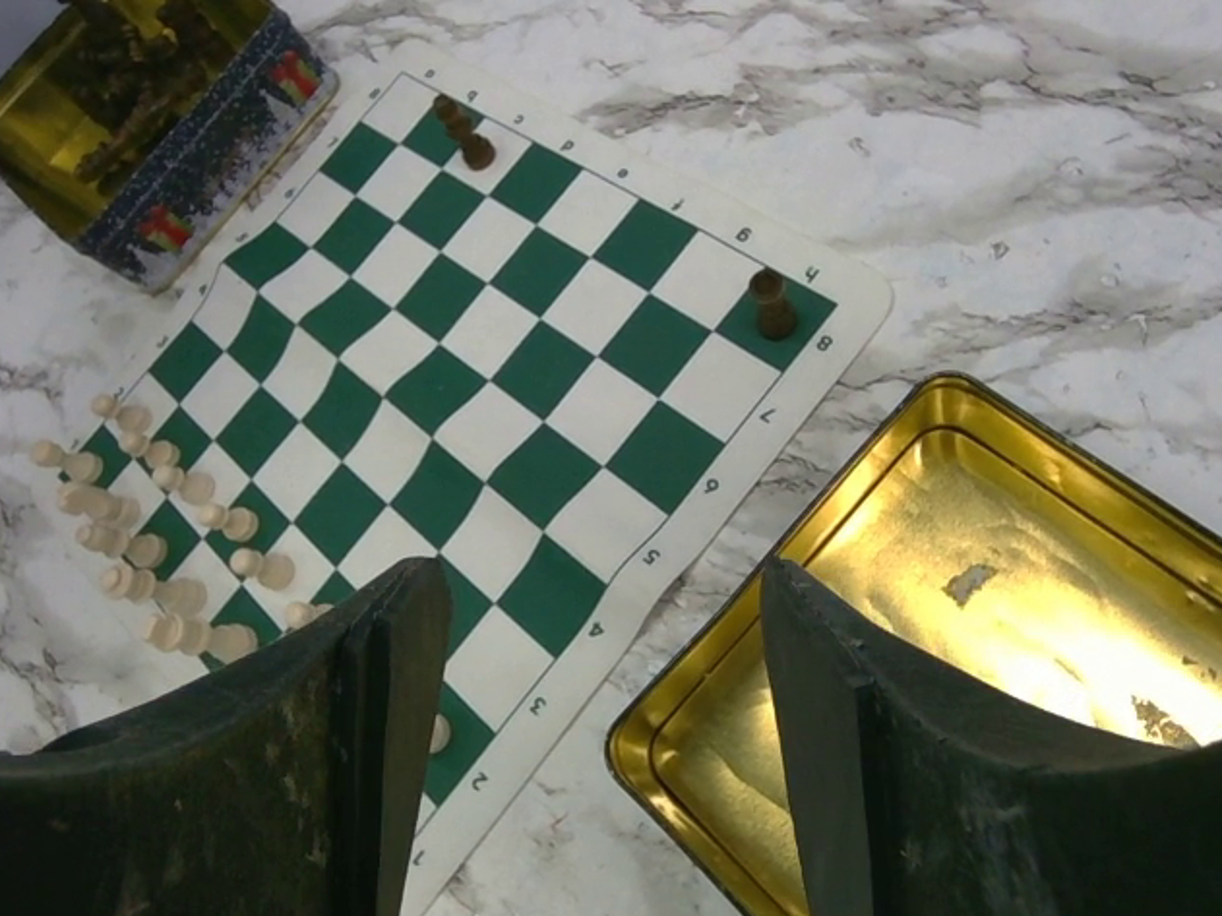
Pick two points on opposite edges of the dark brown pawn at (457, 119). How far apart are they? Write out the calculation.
True size ~ 3.9 cm
Opposite edges: (442, 95), (485, 164)
Size in pixels = sqrt((485 - 442)**2 + (164 - 95)**2) = 81 px
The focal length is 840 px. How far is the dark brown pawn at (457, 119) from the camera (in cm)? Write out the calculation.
Depth = focal length * true size / size in pixels = 840 * 3.9 / 81 = 40.4 cm
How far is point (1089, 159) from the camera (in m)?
0.332
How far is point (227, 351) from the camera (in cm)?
44.5
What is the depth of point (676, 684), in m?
0.279
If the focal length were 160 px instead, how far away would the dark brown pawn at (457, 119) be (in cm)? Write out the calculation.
Depth = focal length * true size / size in pixels = 160 * 3.9 / 81 = 7.7 cm
